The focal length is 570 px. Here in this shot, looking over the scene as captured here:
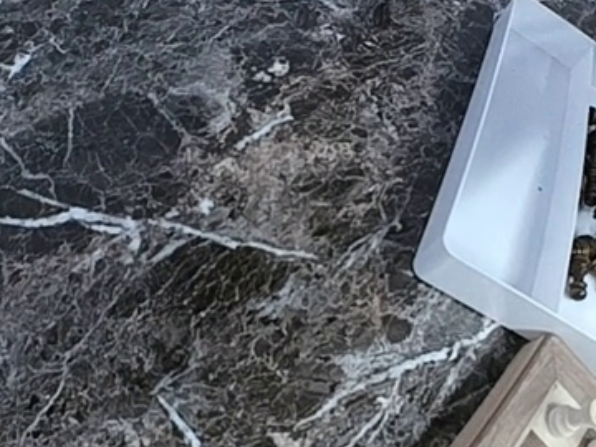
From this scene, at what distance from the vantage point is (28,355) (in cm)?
23.3

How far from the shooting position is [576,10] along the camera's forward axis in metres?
0.49

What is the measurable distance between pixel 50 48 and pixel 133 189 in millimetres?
109

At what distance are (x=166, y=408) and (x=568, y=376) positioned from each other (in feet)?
0.68

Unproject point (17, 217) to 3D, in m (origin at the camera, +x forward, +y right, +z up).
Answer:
(0.258, -0.139, 0.003)

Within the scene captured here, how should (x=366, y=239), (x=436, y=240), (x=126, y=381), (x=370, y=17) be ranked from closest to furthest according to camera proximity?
1. (x=126, y=381)
2. (x=436, y=240)
3. (x=366, y=239)
4. (x=370, y=17)

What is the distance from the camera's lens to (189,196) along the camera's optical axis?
0.29 m

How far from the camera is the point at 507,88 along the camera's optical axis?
0.40 meters

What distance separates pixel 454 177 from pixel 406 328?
0.298ft

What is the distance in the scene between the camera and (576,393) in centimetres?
27.4

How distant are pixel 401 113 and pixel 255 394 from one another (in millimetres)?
200

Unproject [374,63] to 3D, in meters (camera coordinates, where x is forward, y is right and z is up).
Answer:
(0.370, 0.052, 0.107)

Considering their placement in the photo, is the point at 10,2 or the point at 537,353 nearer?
the point at 537,353

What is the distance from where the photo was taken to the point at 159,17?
1.105ft

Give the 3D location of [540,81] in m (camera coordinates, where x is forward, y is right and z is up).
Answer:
(0.415, 0.193, 0.113)

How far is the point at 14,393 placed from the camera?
0.733 ft

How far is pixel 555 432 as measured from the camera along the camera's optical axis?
25.6cm

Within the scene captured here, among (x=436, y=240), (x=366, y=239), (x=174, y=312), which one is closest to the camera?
(x=174, y=312)

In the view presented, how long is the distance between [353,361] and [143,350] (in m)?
0.10

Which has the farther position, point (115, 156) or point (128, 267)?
point (115, 156)

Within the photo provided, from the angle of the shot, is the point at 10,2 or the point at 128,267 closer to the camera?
the point at 128,267

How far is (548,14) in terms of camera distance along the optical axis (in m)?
0.41

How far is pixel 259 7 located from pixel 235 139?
0.11 meters
